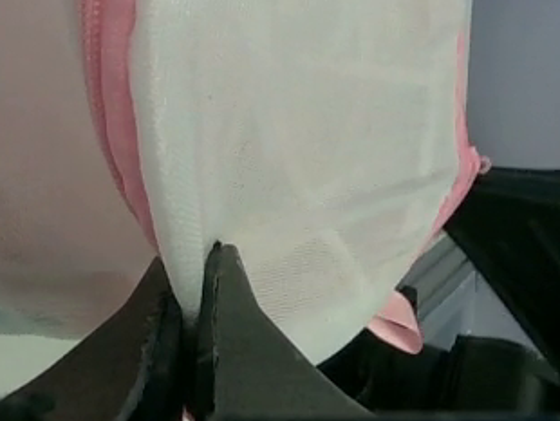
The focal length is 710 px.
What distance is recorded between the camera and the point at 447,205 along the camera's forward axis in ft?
0.726

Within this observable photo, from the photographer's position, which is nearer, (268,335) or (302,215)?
(268,335)

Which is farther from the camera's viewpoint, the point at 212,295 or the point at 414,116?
the point at 414,116

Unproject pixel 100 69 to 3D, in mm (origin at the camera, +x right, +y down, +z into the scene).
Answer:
(-27, -21, 103)

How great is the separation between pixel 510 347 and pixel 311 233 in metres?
0.367

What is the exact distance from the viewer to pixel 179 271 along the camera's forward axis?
11.5 centimetres

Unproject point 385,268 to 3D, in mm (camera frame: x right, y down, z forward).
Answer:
(27, 15, 189)

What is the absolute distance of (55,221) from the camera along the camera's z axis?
135mm

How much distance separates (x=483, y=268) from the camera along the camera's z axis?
252mm

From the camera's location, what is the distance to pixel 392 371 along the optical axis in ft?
1.737

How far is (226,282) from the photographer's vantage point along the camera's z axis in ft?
0.381

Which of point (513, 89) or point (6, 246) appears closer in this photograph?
point (6, 246)

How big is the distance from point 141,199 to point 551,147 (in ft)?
2.286

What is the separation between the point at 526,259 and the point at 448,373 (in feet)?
0.935

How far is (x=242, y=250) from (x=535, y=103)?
2.127 feet

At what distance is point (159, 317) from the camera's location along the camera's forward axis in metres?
0.101

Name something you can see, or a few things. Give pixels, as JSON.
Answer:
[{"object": "bag", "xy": [255, 0]}]

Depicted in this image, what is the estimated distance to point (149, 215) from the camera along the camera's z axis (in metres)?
0.109
